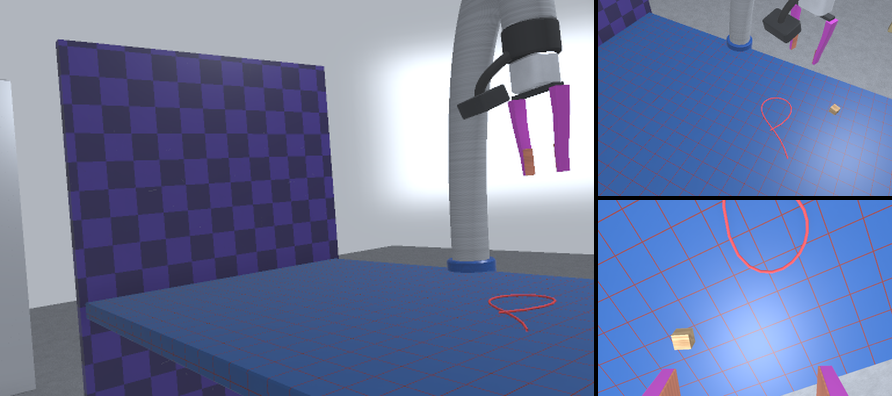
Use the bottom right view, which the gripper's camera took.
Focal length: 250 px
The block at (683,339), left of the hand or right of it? Left.
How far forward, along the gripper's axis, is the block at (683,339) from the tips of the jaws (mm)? Around 160 mm.
